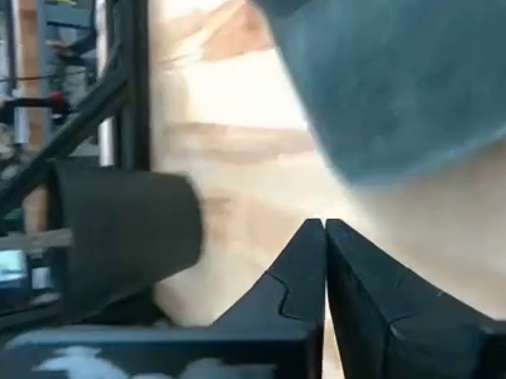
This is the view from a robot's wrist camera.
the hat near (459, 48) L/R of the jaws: right
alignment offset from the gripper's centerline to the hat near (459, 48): right 3.9 cm, up 4.7 cm
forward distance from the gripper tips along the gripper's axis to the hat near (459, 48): 2.9 cm
